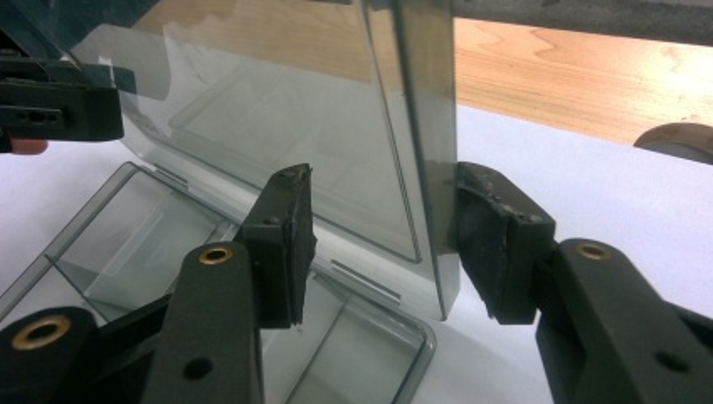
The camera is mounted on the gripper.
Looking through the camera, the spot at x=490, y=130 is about 20.3 centimetres away.
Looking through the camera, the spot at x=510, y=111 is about 23.2 centimetres away.
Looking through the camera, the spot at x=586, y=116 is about 21.5 centimetres away.
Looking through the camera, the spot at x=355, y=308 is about 17.3 centimetres away.
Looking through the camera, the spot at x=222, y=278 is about 6.8 centimetres away.
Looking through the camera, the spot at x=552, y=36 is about 25.2 centimetres away.
